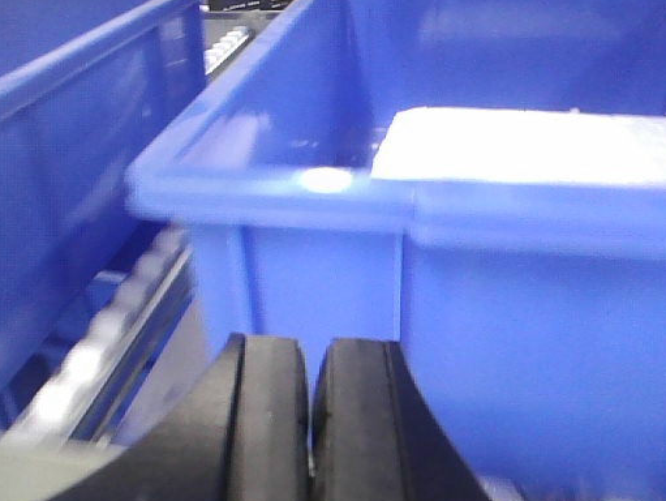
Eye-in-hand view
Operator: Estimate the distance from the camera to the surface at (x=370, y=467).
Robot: 8.2 cm
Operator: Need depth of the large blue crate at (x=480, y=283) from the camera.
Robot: 24.9 cm
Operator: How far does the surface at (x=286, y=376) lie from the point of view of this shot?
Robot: 10.2 cm
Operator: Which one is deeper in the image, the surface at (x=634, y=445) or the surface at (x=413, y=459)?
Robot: The surface at (x=634, y=445)
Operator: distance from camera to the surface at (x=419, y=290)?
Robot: 24.4 cm
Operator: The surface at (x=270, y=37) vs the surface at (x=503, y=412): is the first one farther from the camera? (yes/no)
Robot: Yes
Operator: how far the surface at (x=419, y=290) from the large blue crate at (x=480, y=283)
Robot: 2.4 cm
